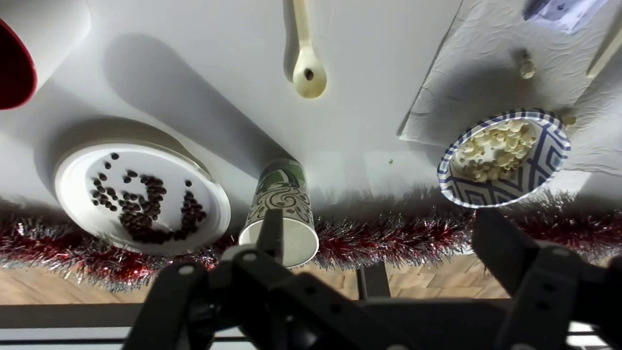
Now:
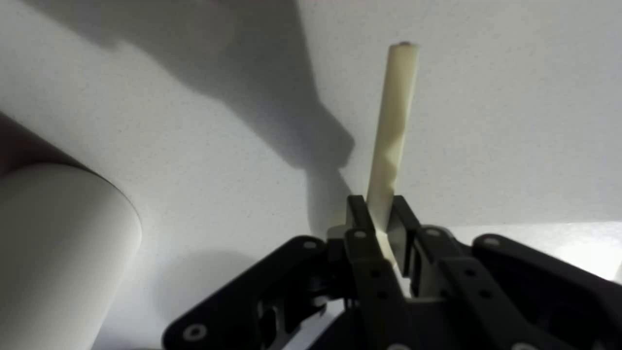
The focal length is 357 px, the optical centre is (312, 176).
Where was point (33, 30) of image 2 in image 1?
out of view
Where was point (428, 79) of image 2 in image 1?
out of view
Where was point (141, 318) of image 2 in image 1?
[99, 83]
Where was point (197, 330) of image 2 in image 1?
on the gripper
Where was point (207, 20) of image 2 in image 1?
out of view
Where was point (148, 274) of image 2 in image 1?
[98, 47]
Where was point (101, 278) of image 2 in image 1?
[64, 17]
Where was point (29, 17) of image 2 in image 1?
out of view
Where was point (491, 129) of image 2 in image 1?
out of view
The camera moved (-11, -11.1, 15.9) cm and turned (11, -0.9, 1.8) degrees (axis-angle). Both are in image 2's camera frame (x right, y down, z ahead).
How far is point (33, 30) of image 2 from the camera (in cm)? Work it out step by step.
In image 1: out of view, so can't triangulate
Estimated depth ≈ 14.6 cm
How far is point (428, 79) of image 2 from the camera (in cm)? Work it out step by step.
In image 1: out of view, so can't triangulate
Estimated depth ≈ 15.8 cm
